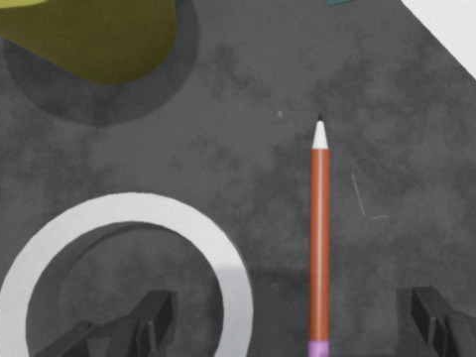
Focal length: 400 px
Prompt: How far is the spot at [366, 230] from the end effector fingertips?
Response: About 52 millimetres straight-line.

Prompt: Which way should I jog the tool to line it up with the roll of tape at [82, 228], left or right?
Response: Left for the roll of tape at [82, 228].

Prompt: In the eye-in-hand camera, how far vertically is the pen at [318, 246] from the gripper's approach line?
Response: Move 17 millimetres up.

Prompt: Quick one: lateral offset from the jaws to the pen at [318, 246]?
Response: 12 millimetres to the right or so.

